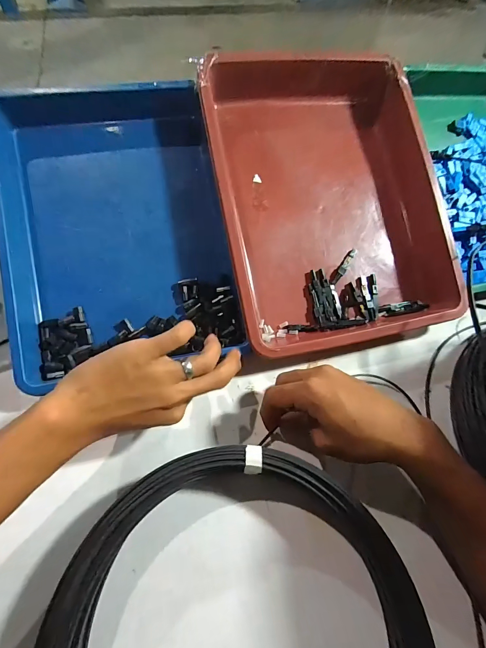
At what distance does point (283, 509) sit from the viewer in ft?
0.952

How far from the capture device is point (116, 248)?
14.37 inches

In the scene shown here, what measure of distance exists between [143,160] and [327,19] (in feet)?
7.318

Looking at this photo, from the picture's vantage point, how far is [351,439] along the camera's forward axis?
0.251 meters

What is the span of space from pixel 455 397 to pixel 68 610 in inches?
15.17

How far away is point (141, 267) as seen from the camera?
1.208ft

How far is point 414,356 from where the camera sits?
1.236ft

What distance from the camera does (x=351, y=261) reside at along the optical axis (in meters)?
0.408

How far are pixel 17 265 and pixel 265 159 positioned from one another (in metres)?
0.309

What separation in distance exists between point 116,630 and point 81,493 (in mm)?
105

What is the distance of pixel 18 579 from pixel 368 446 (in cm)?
29.7

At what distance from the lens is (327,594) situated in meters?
0.258

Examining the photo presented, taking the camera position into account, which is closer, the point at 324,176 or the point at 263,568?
the point at 263,568

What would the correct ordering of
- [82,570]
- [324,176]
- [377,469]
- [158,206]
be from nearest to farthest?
1. [82,570]
2. [377,469]
3. [158,206]
4. [324,176]

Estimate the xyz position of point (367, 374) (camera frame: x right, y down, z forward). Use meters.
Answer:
(0.143, 0.057, 0.362)

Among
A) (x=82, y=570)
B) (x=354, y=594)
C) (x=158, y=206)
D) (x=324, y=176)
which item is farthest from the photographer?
(x=324, y=176)

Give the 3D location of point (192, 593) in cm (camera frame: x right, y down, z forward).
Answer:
(-4.1, 21.9, 25.8)

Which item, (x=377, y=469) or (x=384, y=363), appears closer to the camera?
(x=377, y=469)

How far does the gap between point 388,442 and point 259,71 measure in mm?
439

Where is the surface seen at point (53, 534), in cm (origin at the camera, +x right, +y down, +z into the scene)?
(-16.1, 17.9, 27.0)

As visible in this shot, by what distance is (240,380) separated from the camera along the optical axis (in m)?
0.351

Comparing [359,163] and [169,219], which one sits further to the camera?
[359,163]

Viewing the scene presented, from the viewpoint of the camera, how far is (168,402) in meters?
0.253
